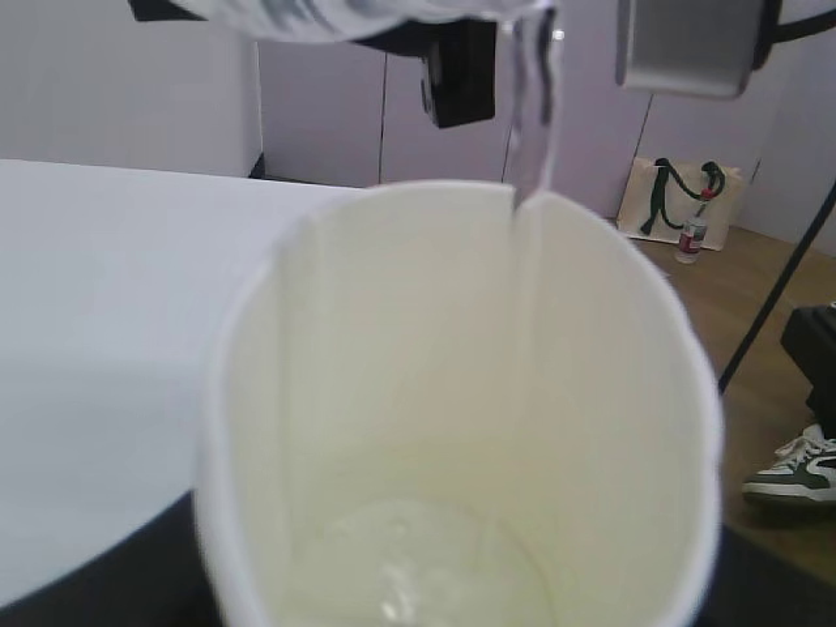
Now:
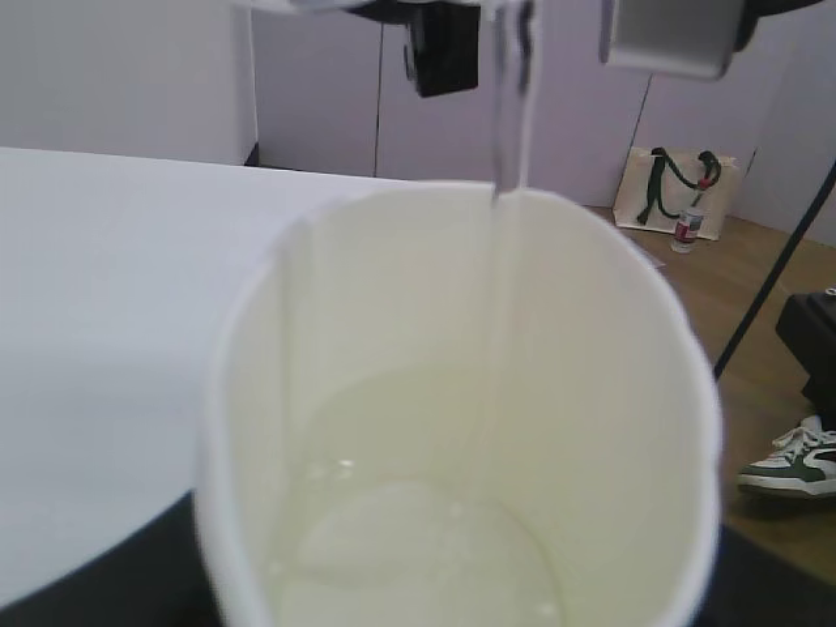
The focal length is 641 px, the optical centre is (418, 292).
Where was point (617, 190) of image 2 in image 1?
[620, 200]
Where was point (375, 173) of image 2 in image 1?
[380, 182]
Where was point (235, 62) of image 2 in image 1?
[241, 73]
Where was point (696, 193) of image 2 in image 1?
[700, 204]
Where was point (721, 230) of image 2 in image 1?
[725, 241]
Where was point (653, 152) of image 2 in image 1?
[657, 162]
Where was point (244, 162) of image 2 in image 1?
[249, 174]
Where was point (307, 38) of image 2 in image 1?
[312, 50]
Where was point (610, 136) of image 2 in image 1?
[614, 147]
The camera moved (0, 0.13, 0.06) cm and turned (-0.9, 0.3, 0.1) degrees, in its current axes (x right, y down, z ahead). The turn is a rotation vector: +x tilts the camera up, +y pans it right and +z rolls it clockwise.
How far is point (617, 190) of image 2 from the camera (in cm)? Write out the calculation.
Same point in image 1: (620, 200)
Lens distortion: small
Corrected for the turn = (620, 200) rotated by (0.9, -0.3, -0.1) degrees = (617, 190)
Parallax in x = 617 − 617 = 0 px, too small to triangulate
Depth by eye ≈ 218.1 cm
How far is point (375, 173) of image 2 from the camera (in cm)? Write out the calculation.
Same point in image 1: (380, 182)
Lens distortion: small
Corrected for the turn = (380, 182) rotated by (0.9, -0.3, -0.1) degrees = (376, 172)
Parallax in x = 376 − 375 = 1 px, too small to triangulate
Depth by eye ≈ 203.4 cm
